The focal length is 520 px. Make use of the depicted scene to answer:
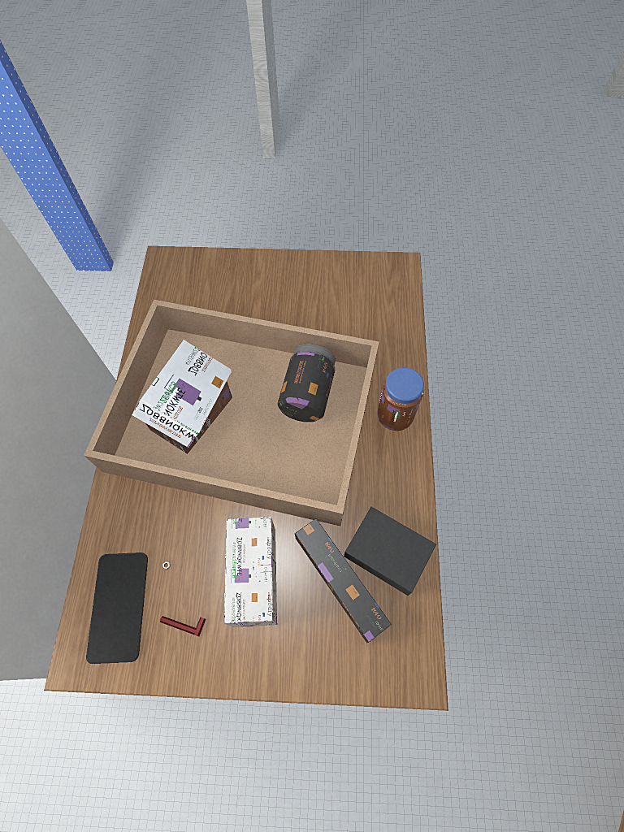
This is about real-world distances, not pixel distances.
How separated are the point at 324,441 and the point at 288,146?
6.355 feet

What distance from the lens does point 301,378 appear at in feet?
2.736

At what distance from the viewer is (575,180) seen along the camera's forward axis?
222.9cm

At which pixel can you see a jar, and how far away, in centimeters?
(307,383), 82.9 centimeters

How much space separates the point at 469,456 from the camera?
5.560ft

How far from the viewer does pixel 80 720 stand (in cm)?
138.5

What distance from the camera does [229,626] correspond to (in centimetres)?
75.2

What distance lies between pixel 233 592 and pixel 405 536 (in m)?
0.259

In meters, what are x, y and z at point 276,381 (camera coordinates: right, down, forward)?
(-0.063, -0.061, 0.922)

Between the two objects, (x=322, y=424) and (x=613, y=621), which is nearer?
(x=322, y=424)

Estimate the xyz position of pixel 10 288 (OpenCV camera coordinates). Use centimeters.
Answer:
(-61.9, -26.3, 107.1)

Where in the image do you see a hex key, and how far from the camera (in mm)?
(184, 626), 745 mm

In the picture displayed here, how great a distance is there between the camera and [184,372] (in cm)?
80.3

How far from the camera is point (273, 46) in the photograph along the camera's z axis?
6.943 ft

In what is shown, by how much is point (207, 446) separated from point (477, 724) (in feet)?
3.599

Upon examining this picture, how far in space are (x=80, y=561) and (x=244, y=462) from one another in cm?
28.9

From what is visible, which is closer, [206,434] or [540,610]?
[206,434]

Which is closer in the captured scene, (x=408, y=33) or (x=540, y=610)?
(x=540, y=610)

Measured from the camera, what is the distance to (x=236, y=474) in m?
0.848
